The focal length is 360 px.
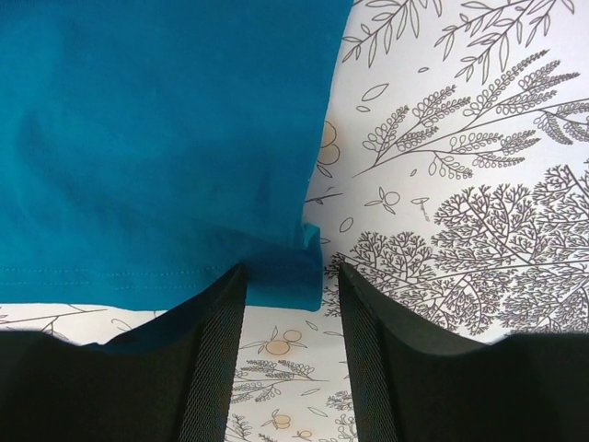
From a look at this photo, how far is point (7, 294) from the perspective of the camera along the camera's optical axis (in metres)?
0.156

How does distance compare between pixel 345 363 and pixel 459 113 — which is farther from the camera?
pixel 345 363

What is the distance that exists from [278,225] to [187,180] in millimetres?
36

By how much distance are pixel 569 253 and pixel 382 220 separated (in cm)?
8.1

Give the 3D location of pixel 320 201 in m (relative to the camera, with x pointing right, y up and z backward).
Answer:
(0.010, 0.009, -0.137)

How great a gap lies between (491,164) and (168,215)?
119 millimetres

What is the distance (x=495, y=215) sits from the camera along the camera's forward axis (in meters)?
0.139

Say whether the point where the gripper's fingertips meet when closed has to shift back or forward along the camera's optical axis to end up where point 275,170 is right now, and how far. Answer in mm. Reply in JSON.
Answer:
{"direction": "back", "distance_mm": 23}

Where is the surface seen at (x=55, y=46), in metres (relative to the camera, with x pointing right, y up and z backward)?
(-0.073, 0.054, -0.109)

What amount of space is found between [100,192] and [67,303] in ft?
0.204

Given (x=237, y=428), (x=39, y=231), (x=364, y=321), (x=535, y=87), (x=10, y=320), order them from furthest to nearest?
(x=237, y=428)
(x=10, y=320)
(x=39, y=231)
(x=535, y=87)
(x=364, y=321)

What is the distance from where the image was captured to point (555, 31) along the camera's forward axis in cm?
10.8

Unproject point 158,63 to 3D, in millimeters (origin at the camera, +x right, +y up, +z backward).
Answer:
(-42, 50, -111)

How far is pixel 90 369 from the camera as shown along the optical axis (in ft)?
0.140

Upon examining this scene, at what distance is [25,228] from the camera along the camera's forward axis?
0.454 ft

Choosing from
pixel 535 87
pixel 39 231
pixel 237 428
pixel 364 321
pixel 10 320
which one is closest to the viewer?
pixel 364 321

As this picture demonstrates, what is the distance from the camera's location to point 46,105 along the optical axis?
0.384ft

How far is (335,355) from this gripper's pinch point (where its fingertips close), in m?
0.059

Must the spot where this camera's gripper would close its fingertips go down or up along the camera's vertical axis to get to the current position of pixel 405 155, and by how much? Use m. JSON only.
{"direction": "up", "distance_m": 0.044}

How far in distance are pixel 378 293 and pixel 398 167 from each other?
0.048 meters

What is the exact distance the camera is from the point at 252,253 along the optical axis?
0.144 metres

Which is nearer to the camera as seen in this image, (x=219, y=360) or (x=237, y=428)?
(x=219, y=360)

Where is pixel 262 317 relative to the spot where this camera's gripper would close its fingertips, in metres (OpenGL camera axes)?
(-0.013, -0.023, -0.017)

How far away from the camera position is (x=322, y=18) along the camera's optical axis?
0.105 m

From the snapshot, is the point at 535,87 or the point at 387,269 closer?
the point at 535,87

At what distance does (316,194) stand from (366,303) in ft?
0.164

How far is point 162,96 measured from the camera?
11.5 cm
